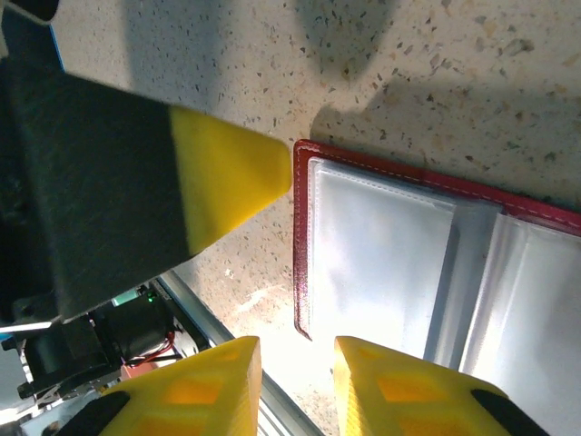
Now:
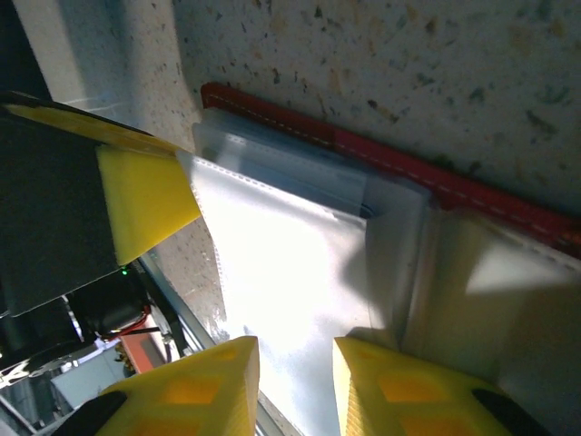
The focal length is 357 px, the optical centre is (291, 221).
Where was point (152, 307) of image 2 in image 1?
[178, 333]
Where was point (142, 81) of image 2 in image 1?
hidden
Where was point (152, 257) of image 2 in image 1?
[186, 283]
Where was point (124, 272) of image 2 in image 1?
[150, 300]
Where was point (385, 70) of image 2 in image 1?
[482, 137]
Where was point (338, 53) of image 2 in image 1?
[443, 124]
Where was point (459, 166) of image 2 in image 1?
[535, 198]
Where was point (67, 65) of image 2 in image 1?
hidden
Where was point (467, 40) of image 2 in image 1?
[544, 125]
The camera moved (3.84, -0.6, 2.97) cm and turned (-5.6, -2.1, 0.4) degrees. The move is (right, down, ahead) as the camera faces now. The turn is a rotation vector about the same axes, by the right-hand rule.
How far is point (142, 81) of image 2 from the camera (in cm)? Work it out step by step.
Match in image 1: hidden, so can't triangulate
Estimated depth ≈ 16.1 cm
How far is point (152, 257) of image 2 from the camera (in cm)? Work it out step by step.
Match in image 1: (186, 283)
Lens distortion: small
Without the rotation = (186, 283) rotated by (5.6, 2.1, -0.4) degrees = (202, 248)
Shift in x = 202 - 152 = 50 px
Pixels from centre = 202 - 291 = -89 px
Depth = (focal length · move right - pixels from centre · move ahead) / shift = (357 · 3.84 - (-89) · 2.97) / 50 = (1370.88 - (-264.33)) / 50 = 1635.21 / 50 = 32.7 cm
